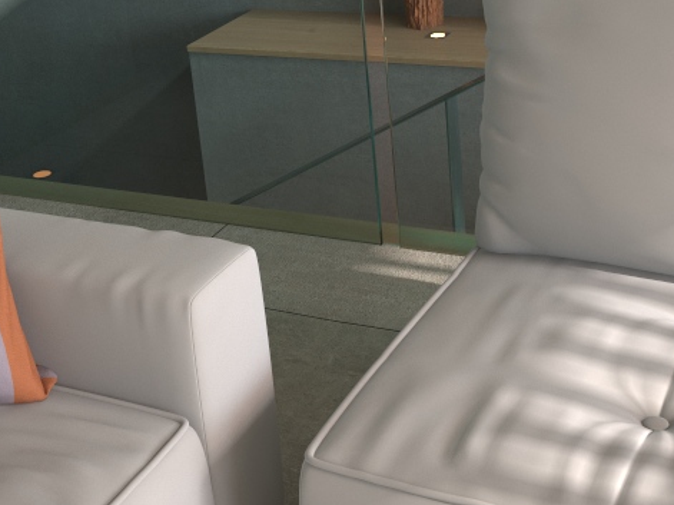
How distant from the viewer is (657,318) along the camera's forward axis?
2.00m

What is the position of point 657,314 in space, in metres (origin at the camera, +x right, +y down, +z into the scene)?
(0.49, 0.09, 2.02)

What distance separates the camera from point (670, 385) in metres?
1.83

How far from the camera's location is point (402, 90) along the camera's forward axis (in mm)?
2984

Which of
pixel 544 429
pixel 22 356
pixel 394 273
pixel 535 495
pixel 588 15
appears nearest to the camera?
pixel 535 495

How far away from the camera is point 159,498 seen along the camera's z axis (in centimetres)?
174

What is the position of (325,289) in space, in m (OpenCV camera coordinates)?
(-0.03, 0.08, 3.00)

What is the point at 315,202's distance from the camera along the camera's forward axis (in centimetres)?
323

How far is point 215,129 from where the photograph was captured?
327 centimetres

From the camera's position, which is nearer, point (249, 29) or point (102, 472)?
point (102, 472)

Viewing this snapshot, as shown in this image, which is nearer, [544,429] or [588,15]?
[544,429]

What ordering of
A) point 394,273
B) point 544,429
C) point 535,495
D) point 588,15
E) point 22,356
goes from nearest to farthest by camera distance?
1. point 535,495
2. point 544,429
3. point 22,356
4. point 588,15
5. point 394,273

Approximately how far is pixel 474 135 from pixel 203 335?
132 cm

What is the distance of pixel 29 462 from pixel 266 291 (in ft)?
4.38

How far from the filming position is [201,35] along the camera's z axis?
3163mm

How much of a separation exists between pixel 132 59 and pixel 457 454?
75.1 inches

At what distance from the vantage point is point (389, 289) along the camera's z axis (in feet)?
9.78

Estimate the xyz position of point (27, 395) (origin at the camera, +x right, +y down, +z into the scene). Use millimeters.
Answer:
(-446, 206, 1843)

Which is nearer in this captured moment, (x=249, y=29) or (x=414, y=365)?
(x=414, y=365)

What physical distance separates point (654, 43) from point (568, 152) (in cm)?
22

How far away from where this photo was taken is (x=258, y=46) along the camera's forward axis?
310 cm

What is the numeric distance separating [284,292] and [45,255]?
1.15 meters

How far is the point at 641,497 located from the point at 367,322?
131cm
